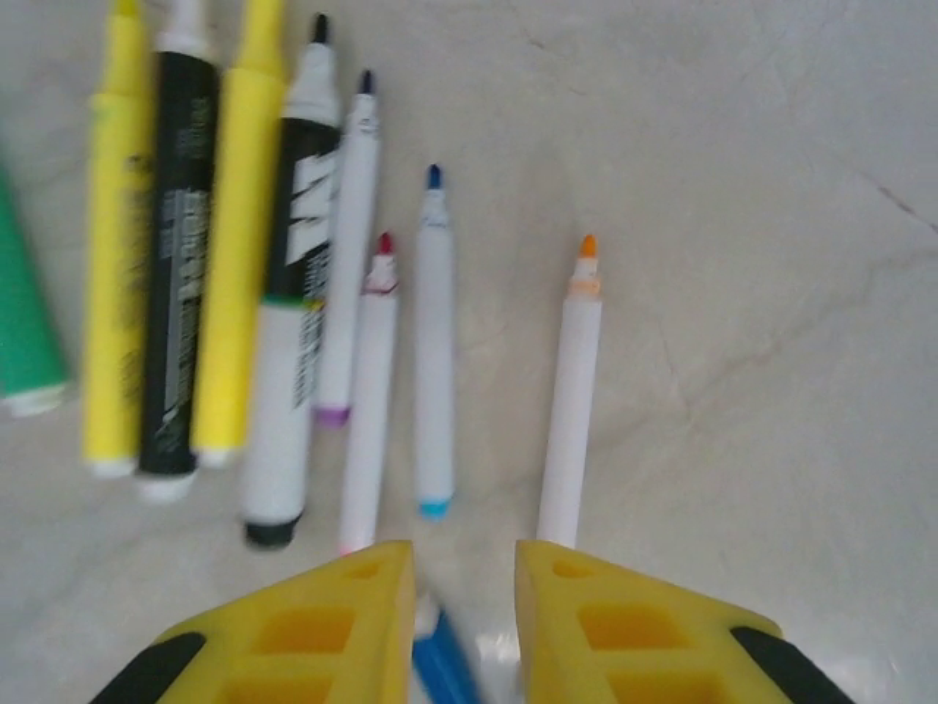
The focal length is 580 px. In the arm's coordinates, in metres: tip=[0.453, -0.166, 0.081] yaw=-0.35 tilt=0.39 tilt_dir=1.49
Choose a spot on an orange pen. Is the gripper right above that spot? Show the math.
Orange pen: pixel (567, 411)
Going straight down, the gripper lands at: (487, 469)
Offset right in the picture ~ 0.021 m
Offset up in the picture ~ 0.016 m
Picture right, in the arm's axes = (cos(yaw), sin(yaw)) = (cos(-0.35), sin(-0.35)) = (0.939, -0.343)
Picture up, in the arm's axes = (-sin(yaw), cos(yaw)) = (0.343, 0.939)
Move = offset right * picture right + offset up * picture up = 0.021 * (0.939, -0.343) + 0.016 * (0.343, 0.939) = (0.025, 0.008) m
New position = tip + move = (0.453, -0.166) + (0.025, 0.008) = (0.478, -0.158) m
Length of the move = sqrt(0.025**2 + 0.008**2) = 0.026 m
Lined up (within 0.02 m)? 0.026 >= 0.02, so no
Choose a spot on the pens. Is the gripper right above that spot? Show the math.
Pens: pixel (433, 352)
Going straight down, the gripper lands at: (487, 469)
Offset right in the picture ~ -0.013 m
Offset up in the picture ~ 0.030 m
Picture right, in the arm's axes = (cos(yaw), sin(yaw)) = (cos(-0.35), sin(-0.35)) = (0.939, -0.343)
Picture up, in the arm's axes = (-sin(yaw), cos(yaw)) = (0.343, 0.939)
Move = offset right * picture right + offset up * picture up = -0.013 * (0.939, -0.343) + 0.030 * (0.343, 0.939) = (-0.002, 0.033) m
New position = tip + move = (0.453, -0.166) + (-0.002, 0.033) = (0.451, -0.133) m
Length of the move = sqrt((-0.002)**2 + 0.033**2) = 0.033 m
Lined up (within 0.02 m)? 0.033 >= 0.02, so no
